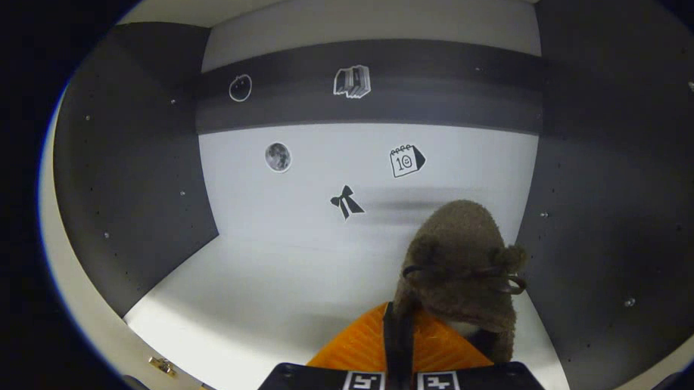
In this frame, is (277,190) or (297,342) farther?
(277,190)

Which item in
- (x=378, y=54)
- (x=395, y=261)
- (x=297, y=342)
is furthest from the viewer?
(x=395, y=261)

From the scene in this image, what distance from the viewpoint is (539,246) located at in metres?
0.20

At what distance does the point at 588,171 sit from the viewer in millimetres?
124

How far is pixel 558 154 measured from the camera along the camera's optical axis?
17.2cm

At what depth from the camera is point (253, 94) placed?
0.950 ft

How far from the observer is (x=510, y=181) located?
0.804ft

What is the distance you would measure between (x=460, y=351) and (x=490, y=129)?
0.832 feet

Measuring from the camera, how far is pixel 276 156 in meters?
0.31

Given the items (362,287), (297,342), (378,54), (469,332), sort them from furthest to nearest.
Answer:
(362,287)
(378,54)
(297,342)
(469,332)

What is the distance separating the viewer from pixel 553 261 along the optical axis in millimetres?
167

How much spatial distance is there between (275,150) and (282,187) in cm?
5.7

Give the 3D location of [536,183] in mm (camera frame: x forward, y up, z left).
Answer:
(222, 19, -221)

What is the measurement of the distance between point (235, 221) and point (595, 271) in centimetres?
46.8

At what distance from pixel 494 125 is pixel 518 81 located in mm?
72

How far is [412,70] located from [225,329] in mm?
381

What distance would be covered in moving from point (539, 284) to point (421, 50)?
1.083ft

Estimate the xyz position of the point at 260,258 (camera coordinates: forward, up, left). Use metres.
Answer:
(0.340, -0.106, 0.134)

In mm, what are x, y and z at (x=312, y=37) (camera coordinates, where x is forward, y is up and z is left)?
(244, 224, 57)

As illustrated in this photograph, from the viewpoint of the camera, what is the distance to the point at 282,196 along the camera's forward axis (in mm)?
334

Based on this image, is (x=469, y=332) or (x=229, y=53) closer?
(x=469, y=332)

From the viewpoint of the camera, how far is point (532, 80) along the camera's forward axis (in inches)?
7.52

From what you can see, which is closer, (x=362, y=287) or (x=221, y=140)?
(x=362, y=287)
